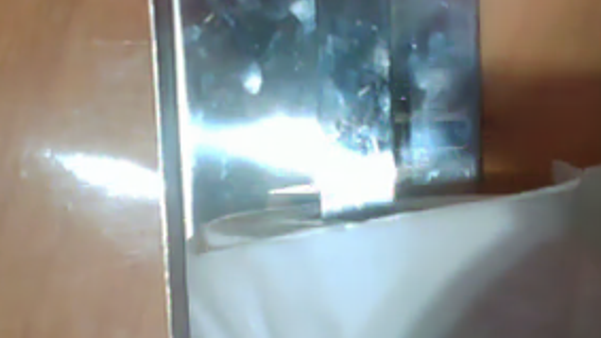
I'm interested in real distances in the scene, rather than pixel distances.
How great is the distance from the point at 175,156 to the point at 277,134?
3.4 centimetres

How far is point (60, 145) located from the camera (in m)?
0.302

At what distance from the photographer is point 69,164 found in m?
0.303

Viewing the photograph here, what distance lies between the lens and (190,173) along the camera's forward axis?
11.72 inches

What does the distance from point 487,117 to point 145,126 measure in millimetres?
107

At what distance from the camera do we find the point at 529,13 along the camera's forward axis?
0.983 ft

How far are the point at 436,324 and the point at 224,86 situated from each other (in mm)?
120

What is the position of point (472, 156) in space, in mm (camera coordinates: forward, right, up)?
(295, 52, 4)

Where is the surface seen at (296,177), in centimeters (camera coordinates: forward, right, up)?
(29.7, -0.1, -0.3)

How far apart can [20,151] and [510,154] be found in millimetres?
154

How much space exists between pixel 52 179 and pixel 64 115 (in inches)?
0.82

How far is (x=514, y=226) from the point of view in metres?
0.205

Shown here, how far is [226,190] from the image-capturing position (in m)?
0.298

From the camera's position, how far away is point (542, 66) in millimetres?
302

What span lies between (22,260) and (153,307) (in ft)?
0.148

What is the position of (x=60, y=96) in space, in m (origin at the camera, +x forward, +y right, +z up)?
(0.300, -0.075, 0.023)

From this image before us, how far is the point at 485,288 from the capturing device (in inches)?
8.00

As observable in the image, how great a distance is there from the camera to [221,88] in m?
0.293
